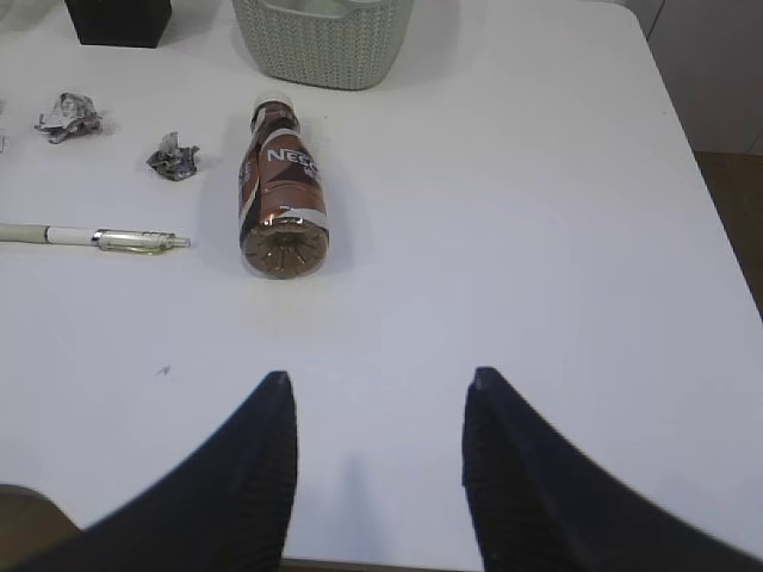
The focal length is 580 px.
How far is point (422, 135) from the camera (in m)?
0.509
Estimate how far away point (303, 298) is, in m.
0.394
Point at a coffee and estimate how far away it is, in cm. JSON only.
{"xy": [280, 191], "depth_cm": 37.4}
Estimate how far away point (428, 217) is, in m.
0.448
